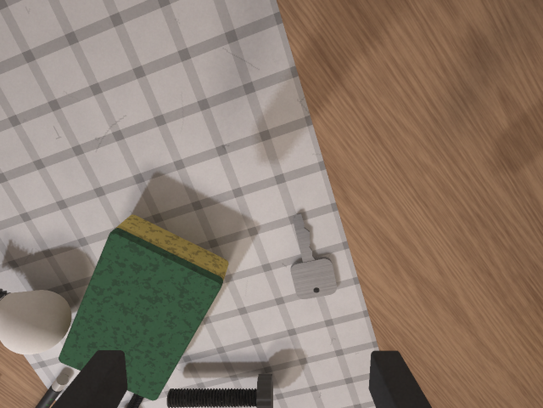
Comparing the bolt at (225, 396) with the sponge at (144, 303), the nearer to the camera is the sponge.
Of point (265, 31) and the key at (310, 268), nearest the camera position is point (265, 31).
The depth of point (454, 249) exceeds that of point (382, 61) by 3.3 cm.
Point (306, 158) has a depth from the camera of 19.2 cm.
